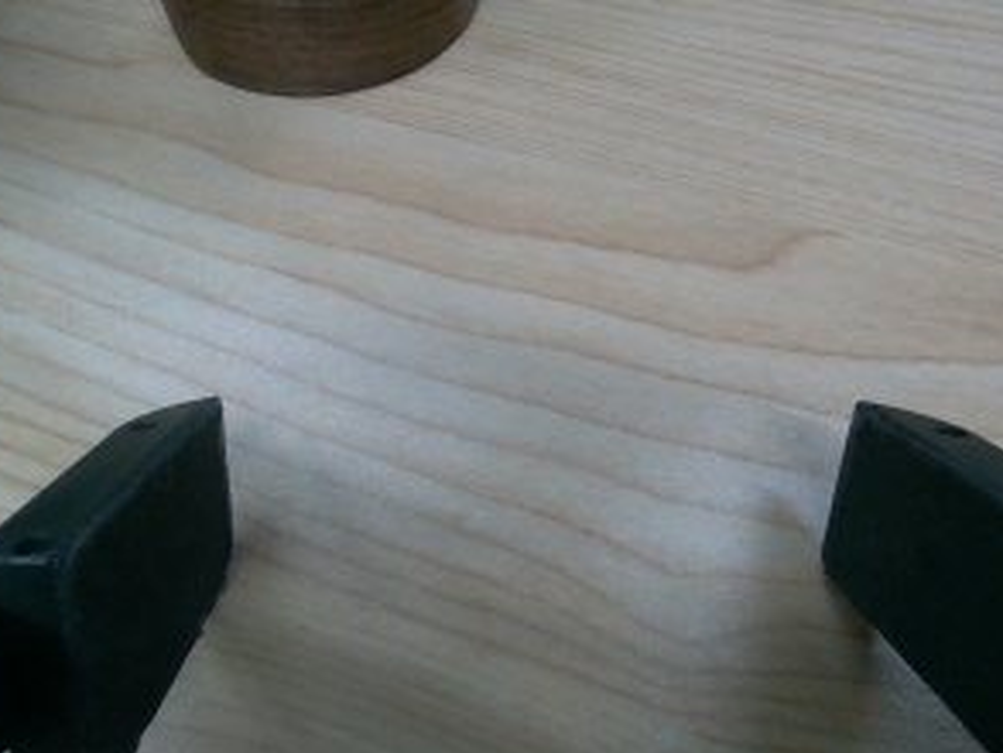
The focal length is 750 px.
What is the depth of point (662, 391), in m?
0.113
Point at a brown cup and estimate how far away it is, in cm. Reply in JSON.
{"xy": [282, 46], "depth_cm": 13.2}
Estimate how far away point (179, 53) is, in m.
0.149
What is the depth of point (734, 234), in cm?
12.7
